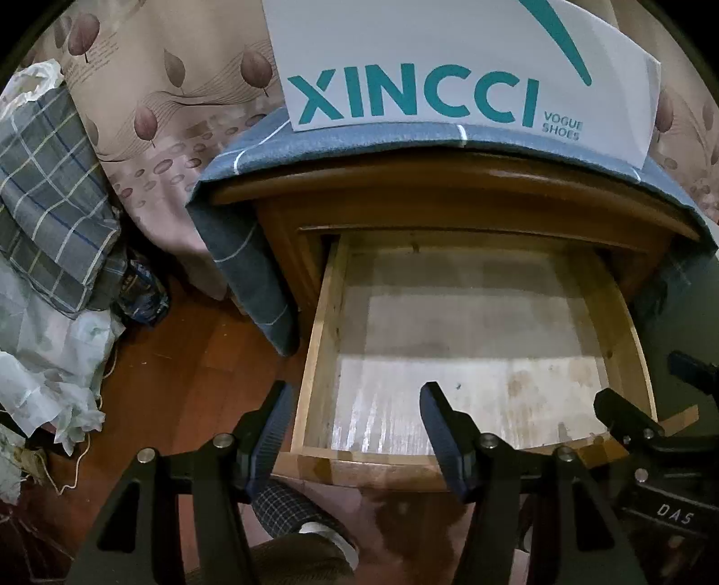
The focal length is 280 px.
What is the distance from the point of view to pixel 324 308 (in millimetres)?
263

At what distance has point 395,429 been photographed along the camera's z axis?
0.247m

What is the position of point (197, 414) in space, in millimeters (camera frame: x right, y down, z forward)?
(-377, 278, 520)

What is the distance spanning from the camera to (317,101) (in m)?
0.150

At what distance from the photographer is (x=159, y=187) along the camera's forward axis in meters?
0.466

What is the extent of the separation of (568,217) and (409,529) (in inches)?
20.18

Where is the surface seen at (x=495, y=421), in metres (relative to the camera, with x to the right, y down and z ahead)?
(0.139, 0.128, 0.235)

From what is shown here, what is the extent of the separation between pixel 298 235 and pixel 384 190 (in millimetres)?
91

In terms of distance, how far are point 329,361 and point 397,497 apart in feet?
1.093

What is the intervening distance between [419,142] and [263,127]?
0.476ft

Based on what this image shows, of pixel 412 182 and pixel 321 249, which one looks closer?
pixel 412 182

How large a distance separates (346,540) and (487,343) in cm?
38.6

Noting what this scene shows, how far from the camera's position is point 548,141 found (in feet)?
0.386

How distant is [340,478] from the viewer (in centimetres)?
12.2

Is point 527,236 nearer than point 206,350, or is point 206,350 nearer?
point 527,236

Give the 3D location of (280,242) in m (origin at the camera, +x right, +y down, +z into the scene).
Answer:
(-0.071, -0.046, 0.242)

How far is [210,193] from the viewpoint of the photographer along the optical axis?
0.167m

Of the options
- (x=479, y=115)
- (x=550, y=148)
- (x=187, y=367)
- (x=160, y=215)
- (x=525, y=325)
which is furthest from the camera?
(x=187, y=367)

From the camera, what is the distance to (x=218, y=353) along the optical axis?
62.2cm

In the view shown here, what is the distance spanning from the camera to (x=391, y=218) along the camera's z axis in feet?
0.694

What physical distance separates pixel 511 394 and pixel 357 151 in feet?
0.882

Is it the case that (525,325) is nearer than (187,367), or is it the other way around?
(525,325)

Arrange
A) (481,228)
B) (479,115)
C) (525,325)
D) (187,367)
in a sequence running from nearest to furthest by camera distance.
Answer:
(479,115), (481,228), (525,325), (187,367)
